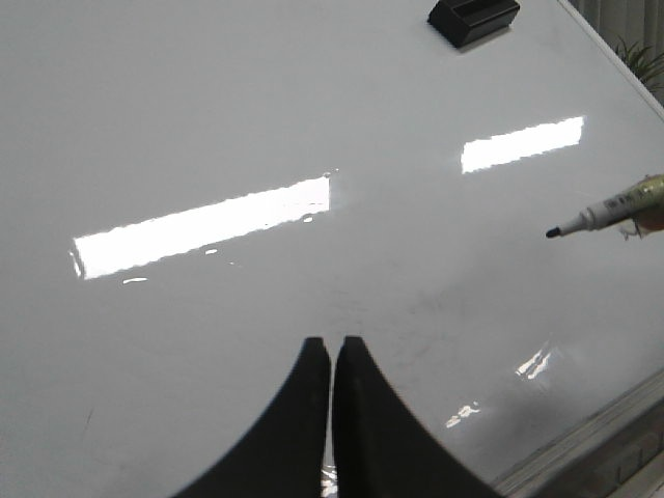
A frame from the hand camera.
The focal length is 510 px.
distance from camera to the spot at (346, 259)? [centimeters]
36.8 centimeters
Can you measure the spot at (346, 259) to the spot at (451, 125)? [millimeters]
196 millimeters
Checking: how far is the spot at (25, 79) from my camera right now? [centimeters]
35.3 centimeters
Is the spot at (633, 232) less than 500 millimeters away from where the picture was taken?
yes
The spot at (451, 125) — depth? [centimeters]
48.4 centimeters
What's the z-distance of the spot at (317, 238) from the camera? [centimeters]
36.9 centimeters
